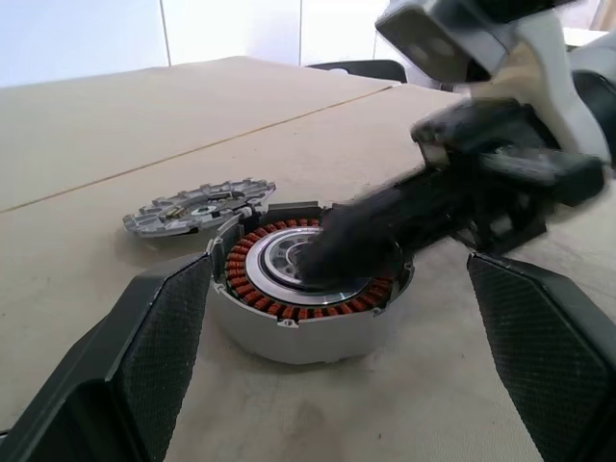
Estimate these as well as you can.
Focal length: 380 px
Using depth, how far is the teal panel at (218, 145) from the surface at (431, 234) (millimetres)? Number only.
Not in frame.

